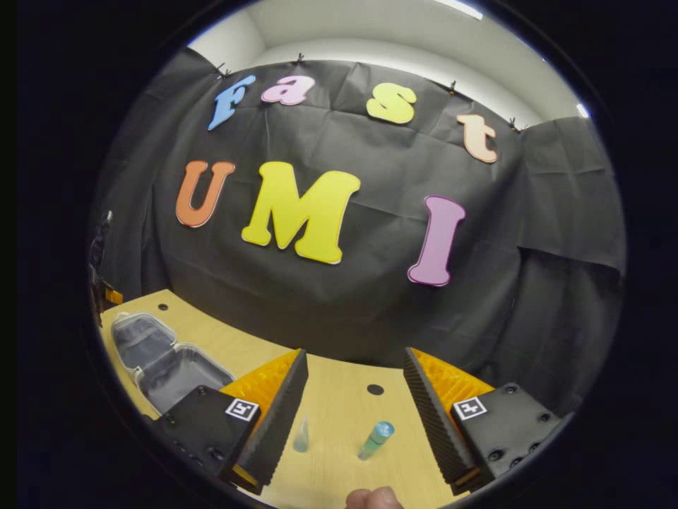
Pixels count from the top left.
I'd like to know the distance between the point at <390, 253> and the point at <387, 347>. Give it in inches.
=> 15.0 inches
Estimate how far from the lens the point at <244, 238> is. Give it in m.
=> 0.754 metres
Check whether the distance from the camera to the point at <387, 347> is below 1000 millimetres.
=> yes
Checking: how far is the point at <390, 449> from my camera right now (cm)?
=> 32.1 centimetres
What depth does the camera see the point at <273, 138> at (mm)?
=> 736 millimetres
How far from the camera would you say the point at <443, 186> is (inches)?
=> 28.0 inches
